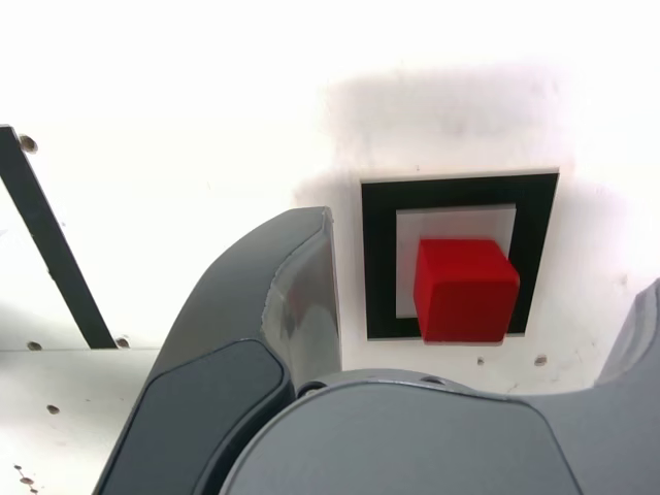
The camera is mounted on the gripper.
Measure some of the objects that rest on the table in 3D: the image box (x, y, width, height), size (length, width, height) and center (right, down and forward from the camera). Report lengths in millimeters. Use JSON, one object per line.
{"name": "red cube", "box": [414, 239, 106, 103], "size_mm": [42, 38, 40], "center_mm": [66, 20, 209]}

